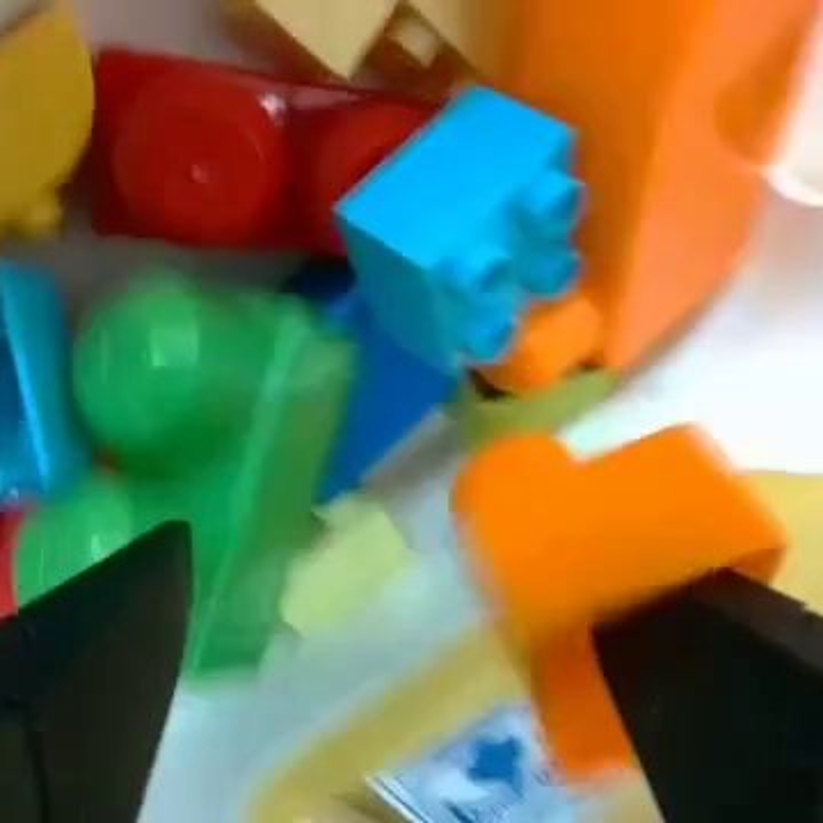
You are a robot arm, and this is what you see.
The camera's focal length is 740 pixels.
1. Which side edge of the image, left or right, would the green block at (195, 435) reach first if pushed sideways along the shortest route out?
left
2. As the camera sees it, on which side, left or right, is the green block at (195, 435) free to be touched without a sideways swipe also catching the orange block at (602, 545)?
left
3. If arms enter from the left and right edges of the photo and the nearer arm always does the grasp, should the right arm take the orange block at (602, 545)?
yes
